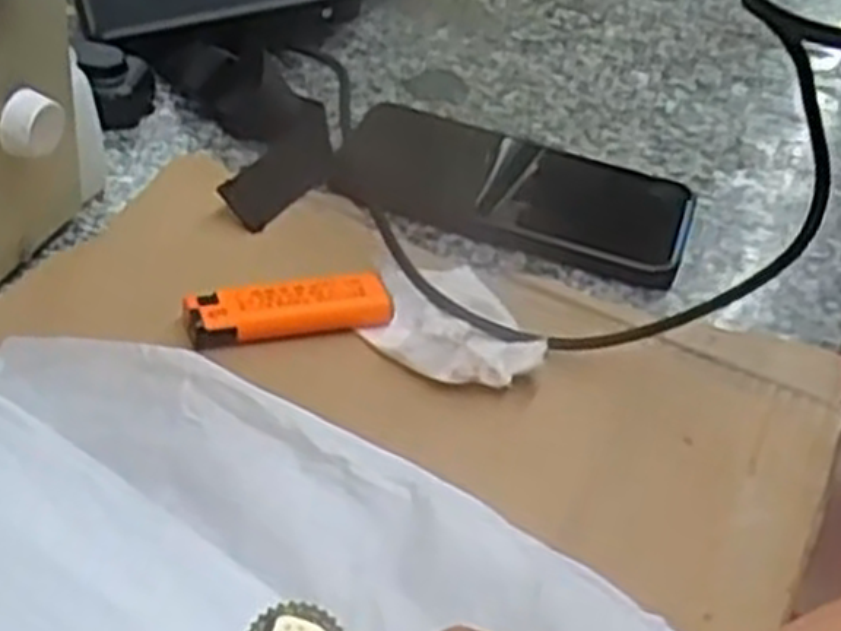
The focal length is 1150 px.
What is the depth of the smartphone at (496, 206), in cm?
55.1
